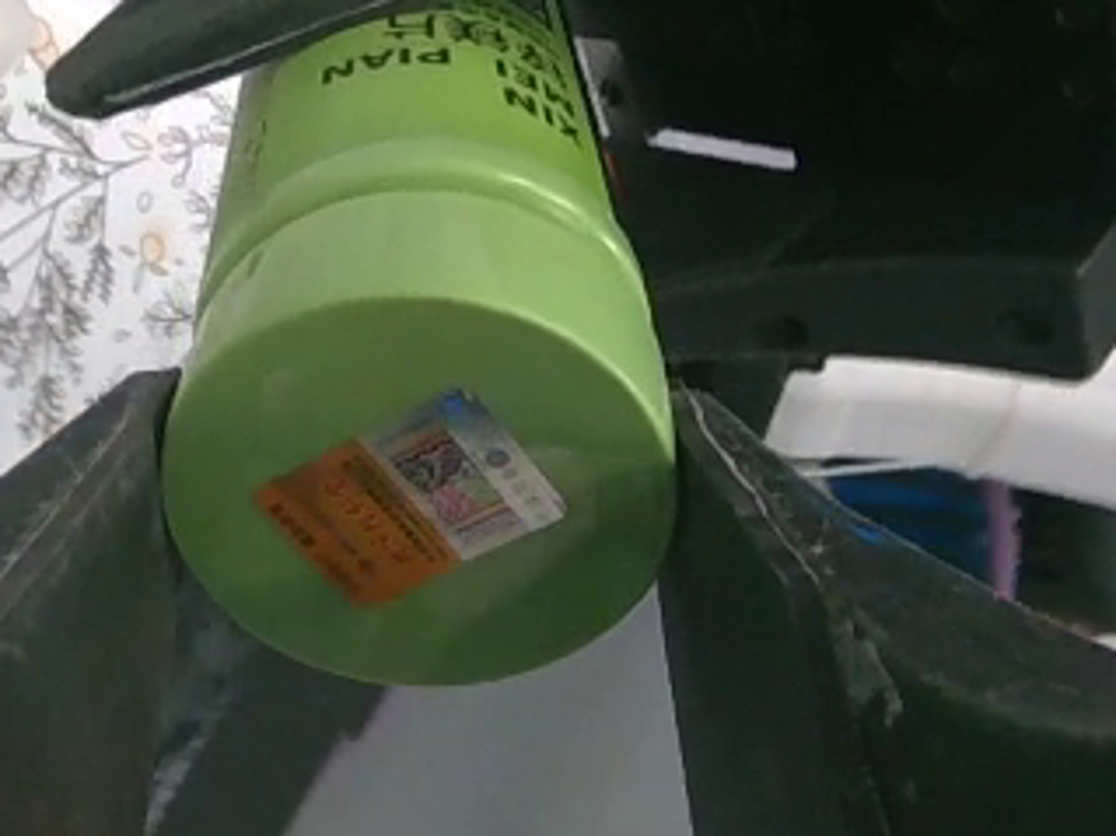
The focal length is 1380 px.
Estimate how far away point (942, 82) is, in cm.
17.9
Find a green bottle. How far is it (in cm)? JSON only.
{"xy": [418, 428], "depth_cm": 12.3}
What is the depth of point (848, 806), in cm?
8.0
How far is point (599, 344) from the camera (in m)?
0.120
